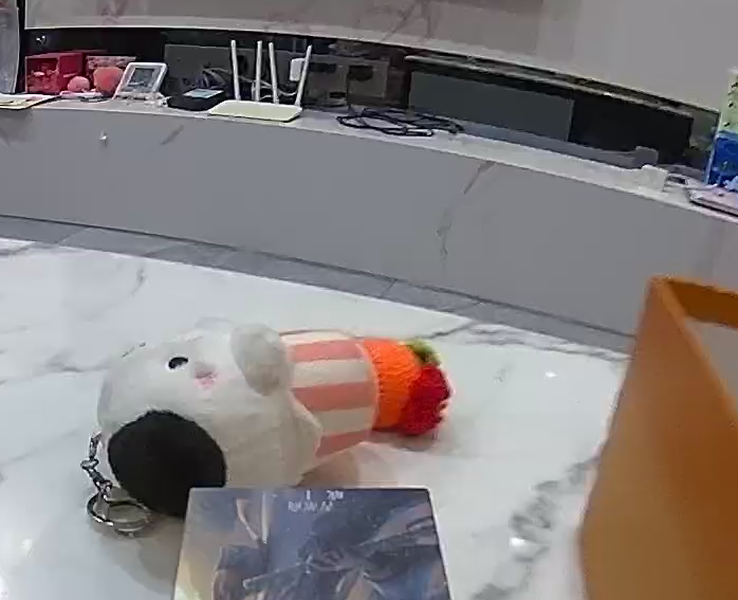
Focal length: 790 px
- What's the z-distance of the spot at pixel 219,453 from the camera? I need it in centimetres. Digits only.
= 25.3
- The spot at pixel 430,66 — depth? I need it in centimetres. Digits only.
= 183.6
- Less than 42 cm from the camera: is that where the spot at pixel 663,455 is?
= yes
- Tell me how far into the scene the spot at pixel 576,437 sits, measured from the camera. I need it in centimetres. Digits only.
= 39.3
